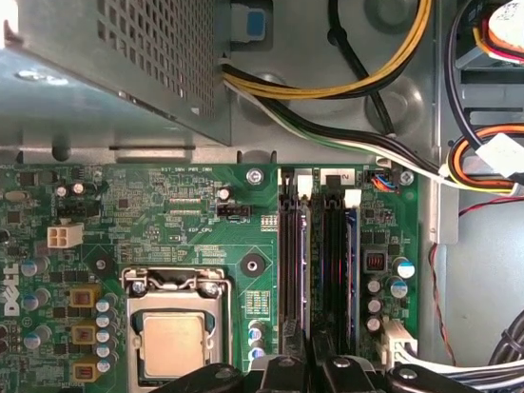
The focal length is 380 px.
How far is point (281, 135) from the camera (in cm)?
19.0
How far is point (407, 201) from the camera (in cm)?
18.2
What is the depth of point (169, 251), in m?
0.184
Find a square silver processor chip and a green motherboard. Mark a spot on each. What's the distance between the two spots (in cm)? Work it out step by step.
Square silver processor chip: at (173, 336), depth ≈ 18.0 cm
Green motherboard: at (104, 258), depth ≈ 18.5 cm
Gap in the image plane ≈ 5.1 cm
Depth gap = 18.5 - 18.0 = 0.5 cm
Distance = √(gap in the image plane² + depth gap²) = √(5.1² + 0.5²) = 5.1 cm
